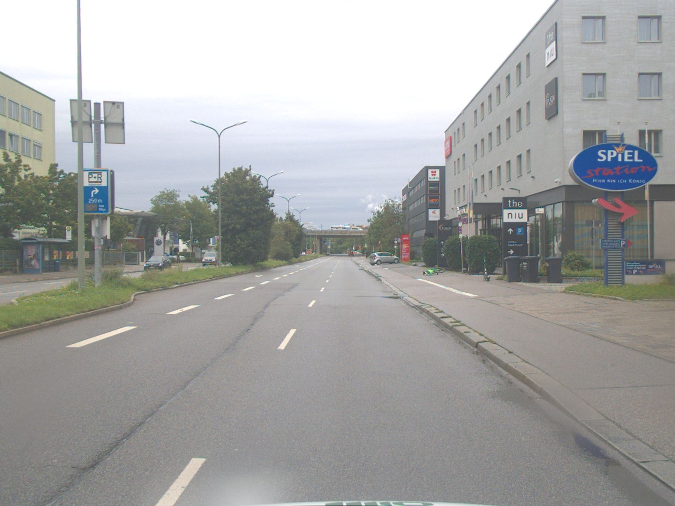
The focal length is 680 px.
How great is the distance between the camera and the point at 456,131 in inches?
2990

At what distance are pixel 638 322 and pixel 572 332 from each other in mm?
1741

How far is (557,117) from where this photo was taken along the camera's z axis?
40077mm

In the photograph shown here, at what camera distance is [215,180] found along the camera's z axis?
191ft

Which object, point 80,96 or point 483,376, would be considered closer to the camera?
point 483,376

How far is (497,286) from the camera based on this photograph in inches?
1037

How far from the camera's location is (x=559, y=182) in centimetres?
3974

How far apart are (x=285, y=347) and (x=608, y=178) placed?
14.1 metres

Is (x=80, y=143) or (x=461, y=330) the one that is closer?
(x=461, y=330)

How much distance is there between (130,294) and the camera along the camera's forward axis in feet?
73.5

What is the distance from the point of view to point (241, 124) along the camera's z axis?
161 feet

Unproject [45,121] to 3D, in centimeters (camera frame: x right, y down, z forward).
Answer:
(-3412, -1468, 7984)

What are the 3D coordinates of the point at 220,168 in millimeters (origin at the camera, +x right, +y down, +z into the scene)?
(-8351, -5781, 48774)

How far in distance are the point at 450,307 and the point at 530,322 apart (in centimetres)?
414

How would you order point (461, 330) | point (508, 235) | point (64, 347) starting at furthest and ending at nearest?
1. point (508, 235)
2. point (461, 330)
3. point (64, 347)

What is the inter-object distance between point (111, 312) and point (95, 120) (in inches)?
352

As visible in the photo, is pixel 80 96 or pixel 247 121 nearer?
pixel 80 96

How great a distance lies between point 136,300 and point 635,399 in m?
17.1

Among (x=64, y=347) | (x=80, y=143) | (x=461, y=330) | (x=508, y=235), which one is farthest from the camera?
(x=508, y=235)

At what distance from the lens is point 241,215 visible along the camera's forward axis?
187 feet

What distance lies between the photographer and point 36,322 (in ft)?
43.5

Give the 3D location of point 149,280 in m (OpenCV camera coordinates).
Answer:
(-8.34, 1.18, 30.38)

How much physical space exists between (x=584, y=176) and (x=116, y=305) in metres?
14.3
